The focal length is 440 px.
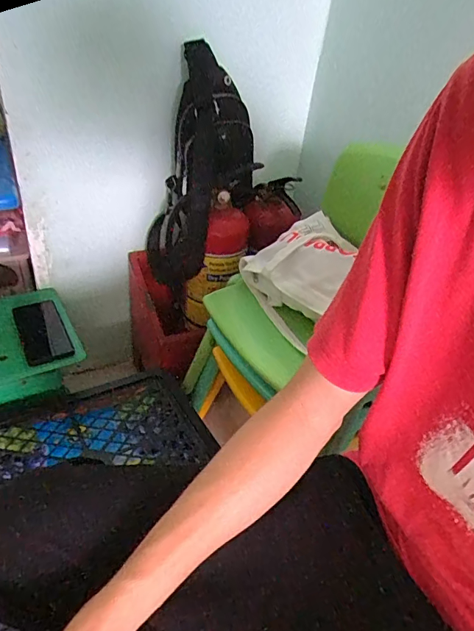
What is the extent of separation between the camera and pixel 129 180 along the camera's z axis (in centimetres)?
104.7

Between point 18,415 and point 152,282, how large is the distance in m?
0.41

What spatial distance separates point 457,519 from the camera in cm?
36.4

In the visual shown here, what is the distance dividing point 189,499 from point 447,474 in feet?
0.69

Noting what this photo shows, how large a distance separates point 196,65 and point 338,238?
0.40 metres

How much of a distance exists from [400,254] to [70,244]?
32.26 inches

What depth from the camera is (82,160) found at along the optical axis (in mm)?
850

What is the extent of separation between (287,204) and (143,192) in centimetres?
39.1

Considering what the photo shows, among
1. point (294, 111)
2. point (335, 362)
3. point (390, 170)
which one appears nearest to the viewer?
point (335, 362)

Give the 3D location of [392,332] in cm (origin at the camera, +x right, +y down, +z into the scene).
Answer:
(11.3, 1.3, 31.8)

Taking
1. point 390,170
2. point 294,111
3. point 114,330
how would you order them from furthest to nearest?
point 114,330
point 294,111
point 390,170

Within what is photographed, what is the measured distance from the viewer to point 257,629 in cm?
42.8

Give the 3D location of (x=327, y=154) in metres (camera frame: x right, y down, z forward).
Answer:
(0.242, -0.431, 1.172)

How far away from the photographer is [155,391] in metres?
0.88

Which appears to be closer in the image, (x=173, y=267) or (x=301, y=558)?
(x=301, y=558)

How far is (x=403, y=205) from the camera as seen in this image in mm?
289

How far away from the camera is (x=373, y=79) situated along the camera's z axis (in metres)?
1.15

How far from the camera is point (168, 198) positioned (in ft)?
3.04

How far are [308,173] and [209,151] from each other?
1.189ft

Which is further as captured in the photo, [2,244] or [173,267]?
[2,244]

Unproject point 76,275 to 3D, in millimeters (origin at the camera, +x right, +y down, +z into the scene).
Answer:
(-365, -91, 996)

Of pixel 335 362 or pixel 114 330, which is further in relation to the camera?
pixel 114 330

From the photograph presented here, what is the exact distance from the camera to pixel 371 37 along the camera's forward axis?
108.0cm
